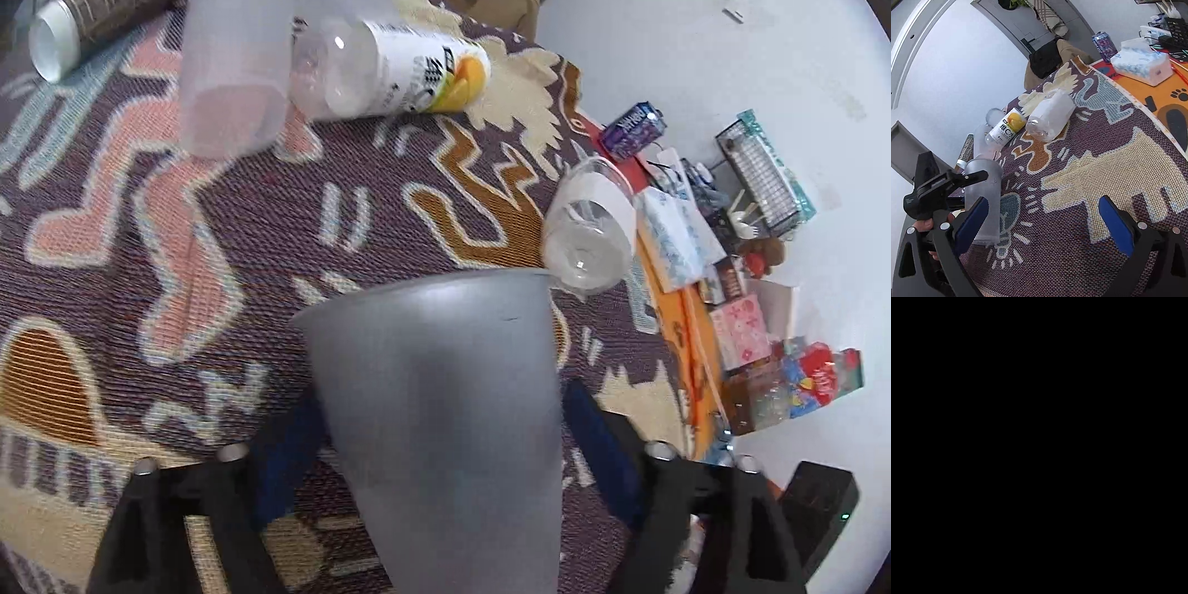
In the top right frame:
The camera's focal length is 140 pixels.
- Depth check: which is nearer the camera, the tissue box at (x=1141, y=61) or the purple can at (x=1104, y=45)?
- the tissue box
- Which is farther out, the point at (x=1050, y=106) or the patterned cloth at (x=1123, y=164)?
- the point at (x=1050, y=106)
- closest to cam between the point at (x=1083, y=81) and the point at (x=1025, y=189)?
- the point at (x=1025, y=189)
